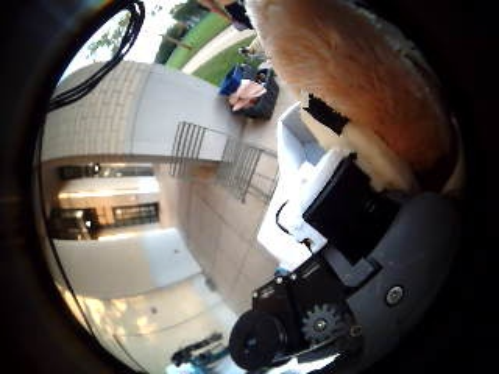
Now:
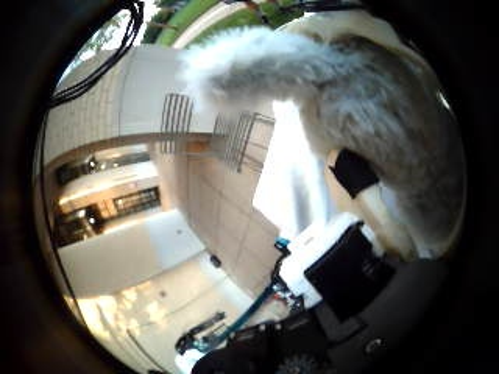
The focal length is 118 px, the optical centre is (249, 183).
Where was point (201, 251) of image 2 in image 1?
[197, 274]
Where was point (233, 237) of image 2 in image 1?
[231, 262]
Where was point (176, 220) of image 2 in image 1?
[174, 239]
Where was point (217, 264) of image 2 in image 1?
[213, 287]
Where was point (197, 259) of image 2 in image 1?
[192, 281]
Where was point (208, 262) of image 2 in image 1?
[203, 285]
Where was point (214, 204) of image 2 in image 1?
[214, 228]
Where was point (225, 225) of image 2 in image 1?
[224, 249]
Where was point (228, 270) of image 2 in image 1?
[224, 294]
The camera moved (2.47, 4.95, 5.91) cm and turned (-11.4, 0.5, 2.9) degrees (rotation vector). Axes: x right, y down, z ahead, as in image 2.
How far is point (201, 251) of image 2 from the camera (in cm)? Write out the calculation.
Match in image 1: (197, 274)
Lens distortion: too large to triangulate
Estimated depth ~ 284.8 cm
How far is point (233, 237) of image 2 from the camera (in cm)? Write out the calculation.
Match in image 1: (231, 262)
Lens distortion: too large to triangulate
Estimated depth ~ 188.8 cm
